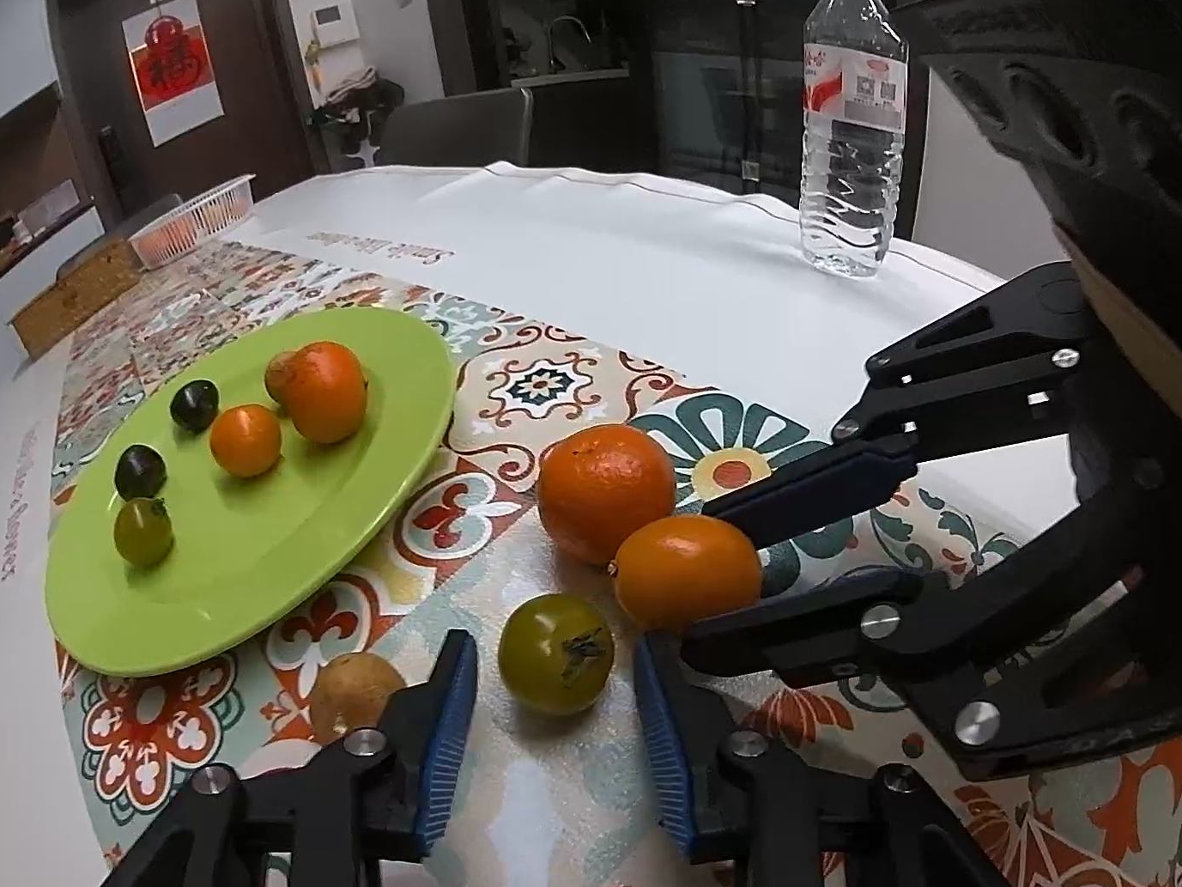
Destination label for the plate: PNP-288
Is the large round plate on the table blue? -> No, it is not.
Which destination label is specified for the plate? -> The destination label for the plate is PNP-288.
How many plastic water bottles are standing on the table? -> One bottle
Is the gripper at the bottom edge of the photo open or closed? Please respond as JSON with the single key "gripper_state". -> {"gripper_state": "open"}
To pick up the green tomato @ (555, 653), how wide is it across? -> 2.7 centimetres
